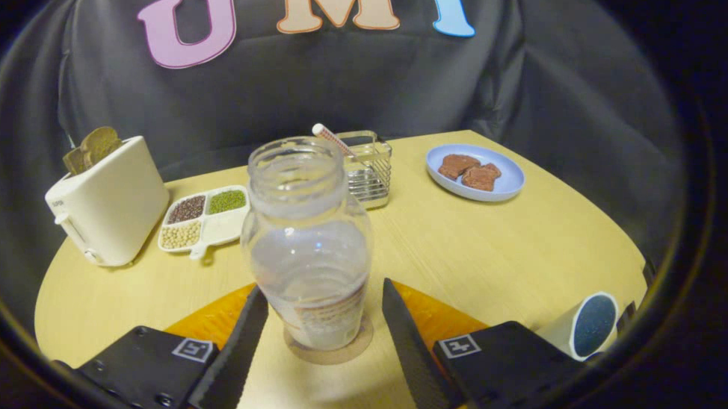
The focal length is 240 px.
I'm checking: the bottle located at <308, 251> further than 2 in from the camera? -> Yes.
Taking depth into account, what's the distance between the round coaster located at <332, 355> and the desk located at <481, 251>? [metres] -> Around 0.223 m.
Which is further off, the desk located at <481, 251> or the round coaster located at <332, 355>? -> That's the desk.
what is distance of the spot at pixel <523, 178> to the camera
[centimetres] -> Roughly 40.3 cm.
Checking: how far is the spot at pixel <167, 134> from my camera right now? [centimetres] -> I'd say 45.5 cm.
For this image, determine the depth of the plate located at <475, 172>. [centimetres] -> I'd say 44.0 cm.
